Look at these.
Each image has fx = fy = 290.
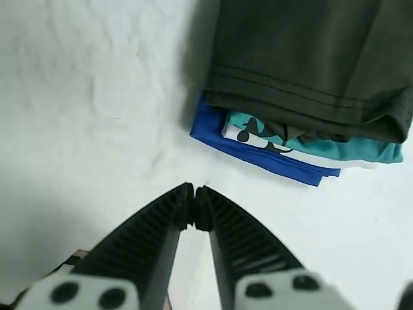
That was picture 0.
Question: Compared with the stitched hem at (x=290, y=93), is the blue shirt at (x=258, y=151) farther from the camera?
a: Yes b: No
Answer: a: Yes

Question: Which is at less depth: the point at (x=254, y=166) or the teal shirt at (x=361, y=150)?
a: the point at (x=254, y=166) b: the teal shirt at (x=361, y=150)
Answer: b: the teal shirt at (x=361, y=150)

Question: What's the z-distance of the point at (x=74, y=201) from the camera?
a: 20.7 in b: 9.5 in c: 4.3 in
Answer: b: 9.5 in

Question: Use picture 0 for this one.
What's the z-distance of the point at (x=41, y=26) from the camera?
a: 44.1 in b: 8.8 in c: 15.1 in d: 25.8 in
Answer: b: 8.8 in

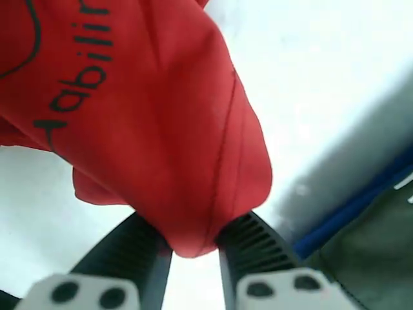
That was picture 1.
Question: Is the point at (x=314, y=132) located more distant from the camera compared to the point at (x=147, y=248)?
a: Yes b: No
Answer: a: Yes

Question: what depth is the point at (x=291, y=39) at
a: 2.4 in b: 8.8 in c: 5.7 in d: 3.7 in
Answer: c: 5.7 in

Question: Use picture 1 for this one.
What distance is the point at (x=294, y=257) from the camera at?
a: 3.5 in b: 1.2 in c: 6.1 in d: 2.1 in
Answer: a: 3.5 in

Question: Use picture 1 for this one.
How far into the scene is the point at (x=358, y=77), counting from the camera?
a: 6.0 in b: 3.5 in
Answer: a: 6.0 in

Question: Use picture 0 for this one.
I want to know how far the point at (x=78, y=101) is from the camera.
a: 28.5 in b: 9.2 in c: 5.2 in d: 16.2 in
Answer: b: 9.2 in

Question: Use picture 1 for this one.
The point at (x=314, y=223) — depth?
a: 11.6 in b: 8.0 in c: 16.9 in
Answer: b: 8.0 in

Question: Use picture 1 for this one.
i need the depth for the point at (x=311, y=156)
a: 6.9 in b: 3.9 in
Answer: a: 6.9 in

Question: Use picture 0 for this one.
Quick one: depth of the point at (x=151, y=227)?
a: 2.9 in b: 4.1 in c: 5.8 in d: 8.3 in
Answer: b: 4.1 in

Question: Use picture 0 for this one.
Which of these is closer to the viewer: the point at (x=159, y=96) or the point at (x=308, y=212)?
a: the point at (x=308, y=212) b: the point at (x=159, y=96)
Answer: b: the point at (x=159, y=96)

